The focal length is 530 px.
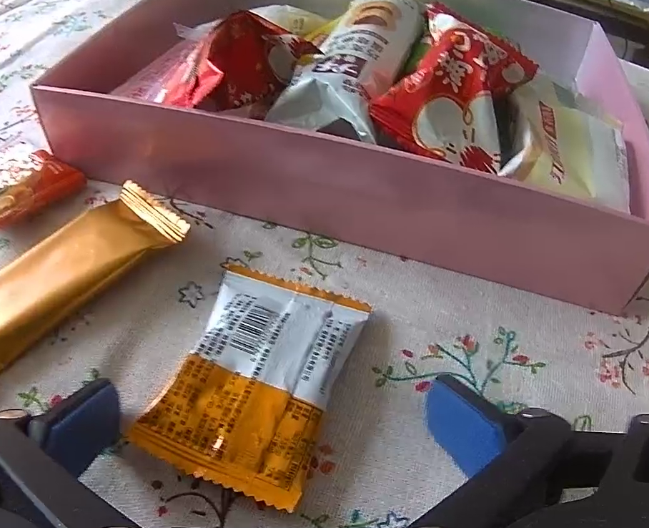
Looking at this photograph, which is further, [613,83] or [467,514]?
[613,83]

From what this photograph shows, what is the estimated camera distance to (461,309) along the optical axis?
176 mm

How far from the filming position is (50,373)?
14.7 cm

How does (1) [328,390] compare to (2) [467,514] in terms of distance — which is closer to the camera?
(2) [467,514]

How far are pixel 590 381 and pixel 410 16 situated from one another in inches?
6.93

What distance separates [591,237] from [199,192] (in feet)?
0.460

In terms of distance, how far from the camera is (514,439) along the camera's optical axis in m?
0.082

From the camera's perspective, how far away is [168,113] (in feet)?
0.560

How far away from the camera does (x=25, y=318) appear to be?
0.149 meters

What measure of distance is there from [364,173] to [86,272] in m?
0.095

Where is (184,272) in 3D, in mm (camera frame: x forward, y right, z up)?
(179, -48, -3)

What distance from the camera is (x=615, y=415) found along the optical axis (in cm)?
15.0

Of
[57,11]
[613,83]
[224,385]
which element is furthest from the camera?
[57,11]

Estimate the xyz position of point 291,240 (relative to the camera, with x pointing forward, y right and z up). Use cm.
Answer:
(19.3, -1.2, 0.8)

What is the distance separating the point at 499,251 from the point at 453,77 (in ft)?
0.199

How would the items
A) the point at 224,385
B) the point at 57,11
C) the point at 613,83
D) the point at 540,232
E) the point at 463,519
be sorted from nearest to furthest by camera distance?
1. the point at 463,519
2. the point at 224,385
3. the point at 540,232
4. the point at 613,83
5. the point at 57,11

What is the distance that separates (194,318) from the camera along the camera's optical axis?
0.167 m

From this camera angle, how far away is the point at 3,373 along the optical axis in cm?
14.5

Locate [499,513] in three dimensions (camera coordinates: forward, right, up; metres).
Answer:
(0.064, 0.024, -0.033)

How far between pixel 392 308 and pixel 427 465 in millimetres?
55

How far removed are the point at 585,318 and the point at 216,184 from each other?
14.3 centimetres

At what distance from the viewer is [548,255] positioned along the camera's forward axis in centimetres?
16.9

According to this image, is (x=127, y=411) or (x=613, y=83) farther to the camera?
(x=613, y=83)
